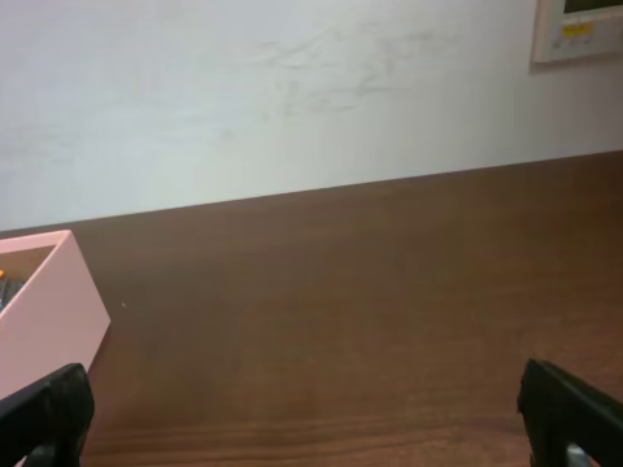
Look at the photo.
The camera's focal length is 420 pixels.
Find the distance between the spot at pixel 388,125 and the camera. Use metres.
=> 0.601 metres from the camera.
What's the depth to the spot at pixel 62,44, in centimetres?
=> That's 51.7 centimetres.
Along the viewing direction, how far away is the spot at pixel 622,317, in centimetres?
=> I'd estimate 34.5 centimetres.
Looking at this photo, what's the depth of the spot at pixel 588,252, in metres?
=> It's 0.426 metres away.
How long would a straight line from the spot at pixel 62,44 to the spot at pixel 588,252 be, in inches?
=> Just about 25.6 inches.
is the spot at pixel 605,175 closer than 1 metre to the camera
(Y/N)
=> Y
